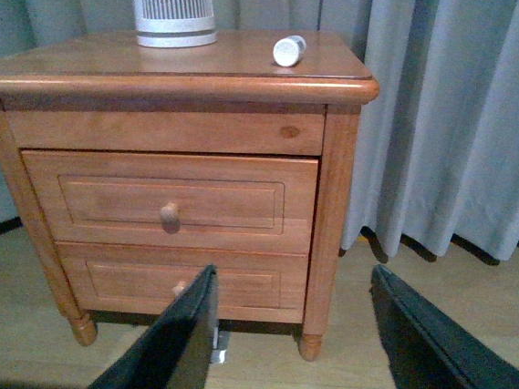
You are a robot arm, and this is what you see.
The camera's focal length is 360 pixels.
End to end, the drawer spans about thirty-eight centimetres.
